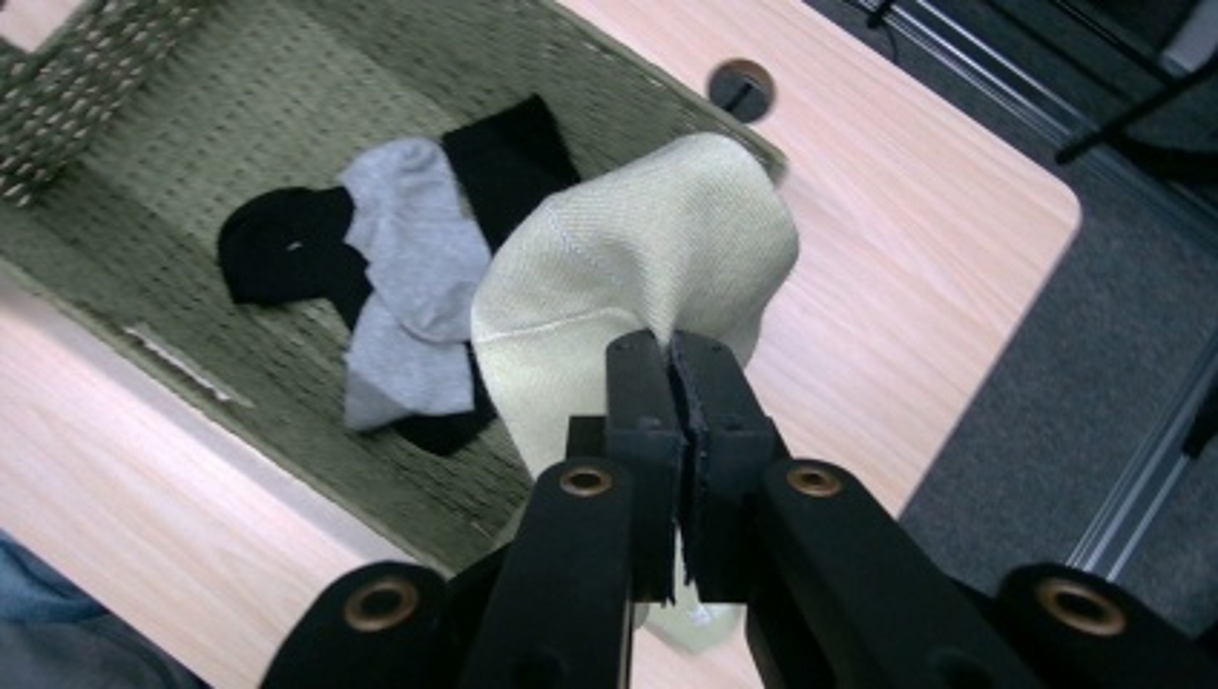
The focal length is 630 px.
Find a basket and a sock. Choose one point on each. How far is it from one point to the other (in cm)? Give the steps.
Basket: pixel (188, 104), depth ≈ 41.0 cm
Sock: pixel (509, 159), depth ≈ 41.1 cm
Offset across the image ≈ 21.7 cm
Depth offset = 41.1 − 41.0 = 0.1 cm
Distance = √(offset across the image² + depth offset²) = √(21.7² + 0.1²) = 21.7 cm
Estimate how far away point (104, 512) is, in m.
0.385
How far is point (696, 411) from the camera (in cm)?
8.8
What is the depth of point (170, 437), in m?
0.392
